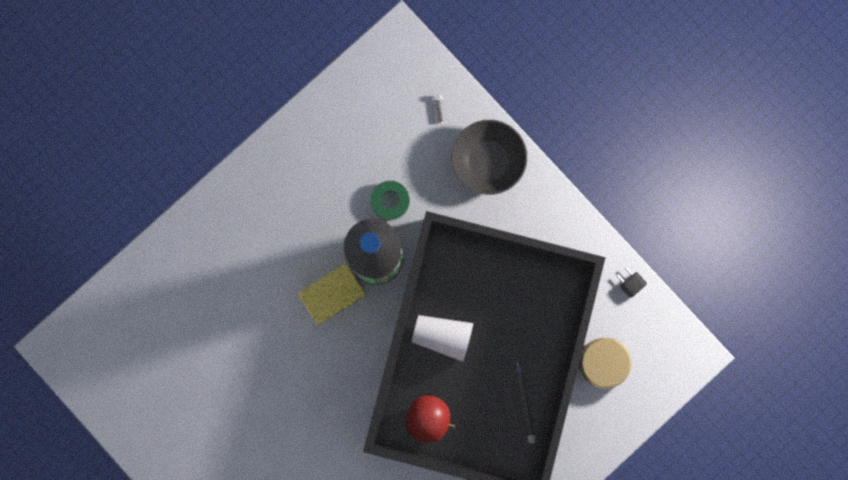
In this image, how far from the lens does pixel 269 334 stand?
244.1 cm

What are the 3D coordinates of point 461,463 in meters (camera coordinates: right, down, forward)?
(0.063, 0.373, 2.417)

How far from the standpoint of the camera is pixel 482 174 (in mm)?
2460

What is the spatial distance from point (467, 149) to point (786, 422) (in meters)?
1.222

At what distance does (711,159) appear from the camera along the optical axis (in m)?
3.306

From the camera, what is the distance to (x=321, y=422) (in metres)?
2.427

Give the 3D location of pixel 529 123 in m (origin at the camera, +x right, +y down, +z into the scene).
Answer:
(0.242, -0.267, 3.315)

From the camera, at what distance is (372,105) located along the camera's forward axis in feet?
8.123

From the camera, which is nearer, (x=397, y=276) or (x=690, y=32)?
(x=397, y=276)

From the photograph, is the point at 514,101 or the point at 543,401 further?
the point at 514,101

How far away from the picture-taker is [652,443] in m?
3.247

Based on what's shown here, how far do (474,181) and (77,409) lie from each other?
771 mm

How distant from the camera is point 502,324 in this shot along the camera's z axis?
2438 millimetres

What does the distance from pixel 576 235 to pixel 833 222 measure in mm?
1075

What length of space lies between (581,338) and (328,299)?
427 millimetres

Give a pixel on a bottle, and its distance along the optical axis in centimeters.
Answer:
[374,251], 214.4 centimeters

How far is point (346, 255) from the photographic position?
2214mm

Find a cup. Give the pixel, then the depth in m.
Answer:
[443,336], 2.376 m
